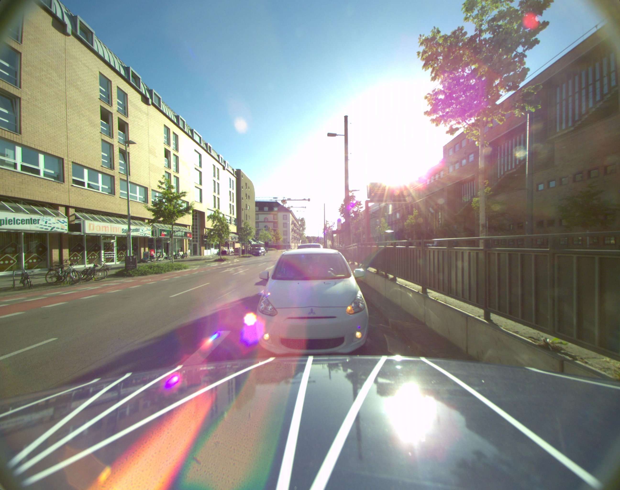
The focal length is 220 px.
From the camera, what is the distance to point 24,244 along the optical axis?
45.4ft

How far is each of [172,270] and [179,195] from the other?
6.22 m

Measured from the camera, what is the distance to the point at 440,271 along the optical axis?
3370 mm

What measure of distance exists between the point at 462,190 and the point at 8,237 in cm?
5534

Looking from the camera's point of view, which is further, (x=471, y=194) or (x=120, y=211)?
(x=471, y=194)

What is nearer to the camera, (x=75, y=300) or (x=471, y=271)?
(x=471, y=271)

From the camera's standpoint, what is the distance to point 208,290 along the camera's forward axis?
8.85 meters

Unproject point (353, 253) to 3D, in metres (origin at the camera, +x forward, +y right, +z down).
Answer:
(10.58, 2.06, 0.31)

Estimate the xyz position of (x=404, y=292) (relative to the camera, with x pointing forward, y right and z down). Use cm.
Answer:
(470, 201, 98)

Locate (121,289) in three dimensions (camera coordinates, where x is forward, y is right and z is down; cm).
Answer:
(966, -842, 188)

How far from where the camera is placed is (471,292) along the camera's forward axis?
2.69m

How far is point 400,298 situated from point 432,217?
2167 inches

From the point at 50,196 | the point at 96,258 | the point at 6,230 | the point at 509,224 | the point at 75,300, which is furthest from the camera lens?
the point at 509,224

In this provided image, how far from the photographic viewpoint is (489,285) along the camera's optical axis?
2418 millimetres

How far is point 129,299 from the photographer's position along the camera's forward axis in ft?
25.3

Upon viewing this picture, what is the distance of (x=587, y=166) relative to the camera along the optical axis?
21.2 metres

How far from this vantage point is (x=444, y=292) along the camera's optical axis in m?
3.28

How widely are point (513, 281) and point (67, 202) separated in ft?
78.0

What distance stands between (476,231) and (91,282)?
4596cm

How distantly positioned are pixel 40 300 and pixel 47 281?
4.37 metres

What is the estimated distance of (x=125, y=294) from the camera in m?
8.69

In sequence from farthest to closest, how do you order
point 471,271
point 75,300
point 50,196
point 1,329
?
point 50,196 > point 75,300 > point 1,329 > point 471,271

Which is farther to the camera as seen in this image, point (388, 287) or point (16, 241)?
point (16, 241)
